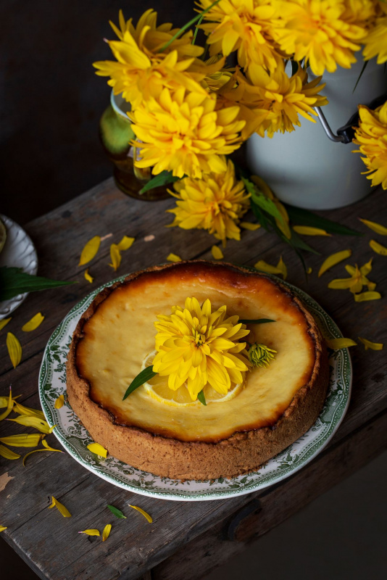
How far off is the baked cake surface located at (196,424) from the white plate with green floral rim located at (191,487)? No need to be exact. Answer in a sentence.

Taking depth into account, the white plate with green floral rim located at (191,487) and the baked cake surface located at (196,424) are 0.06m apart.

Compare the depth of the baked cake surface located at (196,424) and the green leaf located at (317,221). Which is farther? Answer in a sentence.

Comparing how far the baked cake surface located at (196,424) and the green leaf located at (317,221) are from the camera, the farther is the green leaf.

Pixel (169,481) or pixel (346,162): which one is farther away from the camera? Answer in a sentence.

Of pixel (169,481) and pixel (346,162), the one sitting further away is pixel (346,162).

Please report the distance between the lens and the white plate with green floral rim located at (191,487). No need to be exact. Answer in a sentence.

Along the camera's viewing axis, the white plate with green floral rim located at (191,487) is 0.88m out.

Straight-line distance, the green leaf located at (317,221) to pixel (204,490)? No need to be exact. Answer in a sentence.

Pixel (204,490) lies at a distance from the green leaf located at (317,221) of about 0.38m.

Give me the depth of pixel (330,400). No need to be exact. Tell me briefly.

Looking through the camera, pixel (330,400) is about 0.94m away.

